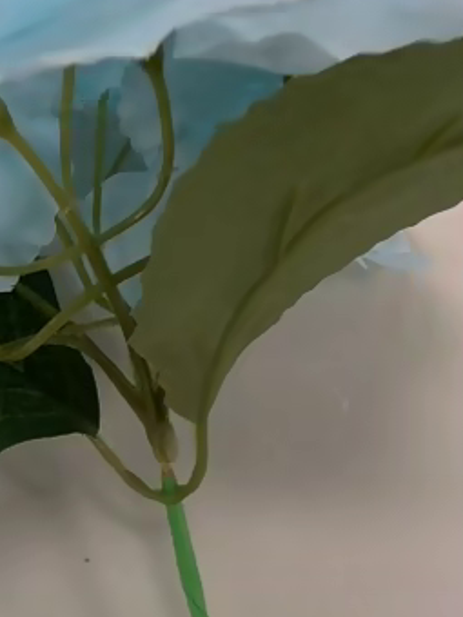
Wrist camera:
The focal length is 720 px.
**Question:** please estimate depth for pixel x=102, y=588
(Unit: m) Round it.
**Answer:** 0.15

**Question:** What distance is pixel x=278, y=561 from the camera at (m)? Round it.
**Answer:** 0.17

**Question:** Between pixel x=227, y=354 and pixel x=233, y=224, which is further from where the shot was taken?
**Answer:** pixel x=227, y=354

**Question:** Camera-to-pixel x=200, y=418 range (m)? Round it.
**Answer:** 0.13

**Question:** For this image, determine the depth of pixel x=255, y=180. (Unit: m) Round it.
**Answer:** 0.09

**Question:** What's the z-distance of pixel x=182, y=412 from the camera (m)? Round it.
**Answer:** 0.13

